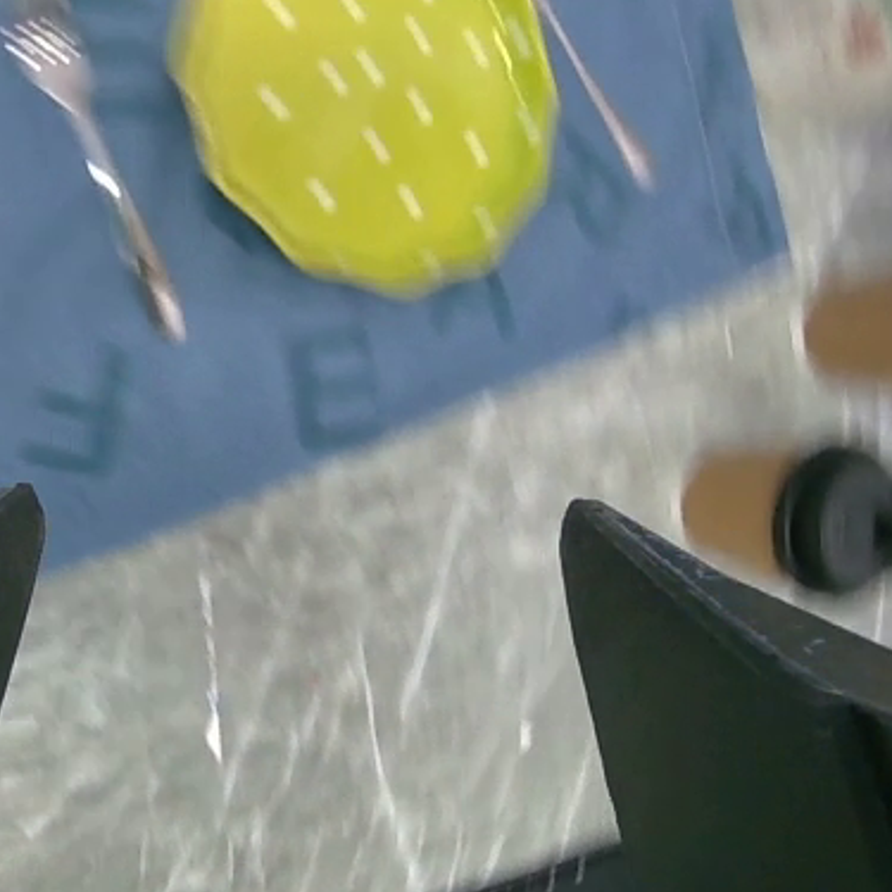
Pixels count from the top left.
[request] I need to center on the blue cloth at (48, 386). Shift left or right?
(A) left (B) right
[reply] (A)
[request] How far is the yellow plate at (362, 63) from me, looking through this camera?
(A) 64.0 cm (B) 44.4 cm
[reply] (B)
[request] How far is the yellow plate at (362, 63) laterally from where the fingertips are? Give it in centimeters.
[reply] right by 1.5 cm
